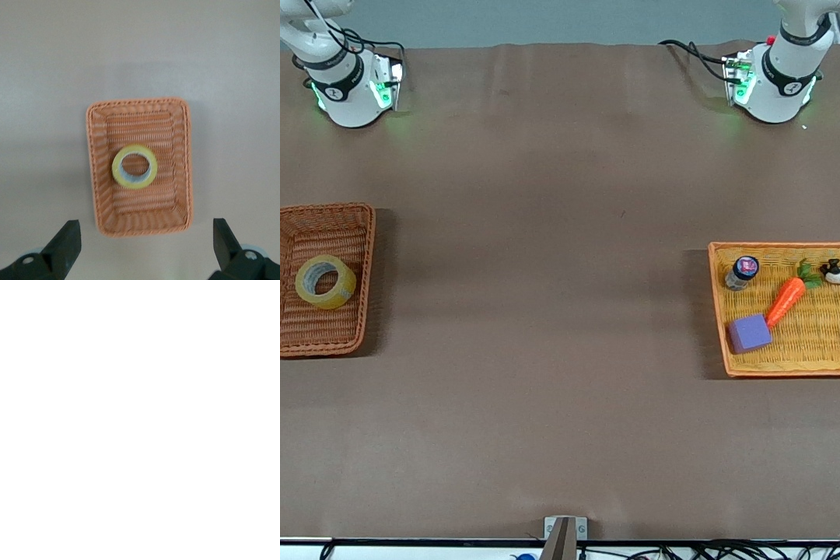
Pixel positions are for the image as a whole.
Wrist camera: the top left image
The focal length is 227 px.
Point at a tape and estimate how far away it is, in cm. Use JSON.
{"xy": [117, 173], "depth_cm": 57.4}
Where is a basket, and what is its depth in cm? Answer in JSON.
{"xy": [175, 146], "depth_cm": 58.9}
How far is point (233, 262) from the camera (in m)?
0.102
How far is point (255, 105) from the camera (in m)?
0.598
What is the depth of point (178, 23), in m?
0.562
